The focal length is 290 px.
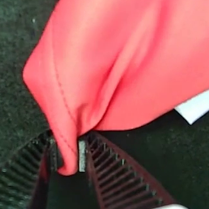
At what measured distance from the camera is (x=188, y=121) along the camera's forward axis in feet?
0.46

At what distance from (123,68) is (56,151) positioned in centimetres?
4.6

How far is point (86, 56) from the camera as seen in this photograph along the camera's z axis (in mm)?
114

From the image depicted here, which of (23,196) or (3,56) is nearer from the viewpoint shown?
(23,196)

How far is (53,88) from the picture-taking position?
0.12 meters

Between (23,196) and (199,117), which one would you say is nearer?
(23,196)

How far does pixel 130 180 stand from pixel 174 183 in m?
0.06

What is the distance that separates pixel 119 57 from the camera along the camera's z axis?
0.12 metres

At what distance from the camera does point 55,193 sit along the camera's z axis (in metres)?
0.15

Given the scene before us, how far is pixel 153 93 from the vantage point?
12.3 cm

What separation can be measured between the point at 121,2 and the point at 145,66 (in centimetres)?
2.8

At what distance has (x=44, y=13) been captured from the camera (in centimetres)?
12.0

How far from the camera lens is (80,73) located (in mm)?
115

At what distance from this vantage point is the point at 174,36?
0.12 meters

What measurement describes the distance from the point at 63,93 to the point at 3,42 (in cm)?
3.6

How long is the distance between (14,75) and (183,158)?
91mm

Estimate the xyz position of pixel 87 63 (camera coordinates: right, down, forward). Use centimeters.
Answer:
(-0.7, -1.6, 11.5)

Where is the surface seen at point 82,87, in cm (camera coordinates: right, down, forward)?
(-0.9, -0.7, 11.7)

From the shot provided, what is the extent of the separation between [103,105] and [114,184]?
0.04m

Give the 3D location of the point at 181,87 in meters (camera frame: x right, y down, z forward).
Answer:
(0.033, -0.007, 0.123)
